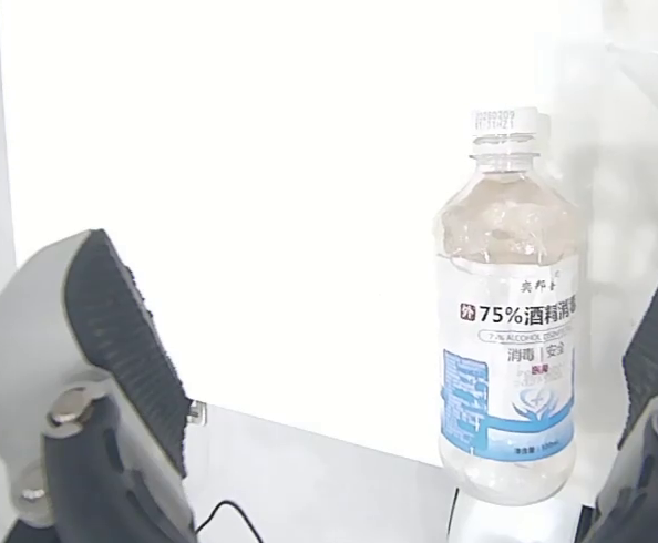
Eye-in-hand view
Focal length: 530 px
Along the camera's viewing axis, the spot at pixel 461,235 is 22.1 centimeters out.
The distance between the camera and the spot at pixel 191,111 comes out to 31.8 centimeters.
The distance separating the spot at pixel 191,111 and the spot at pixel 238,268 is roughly 9.7 centimeters.
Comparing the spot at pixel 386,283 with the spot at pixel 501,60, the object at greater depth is the spot at pixel 386,283.
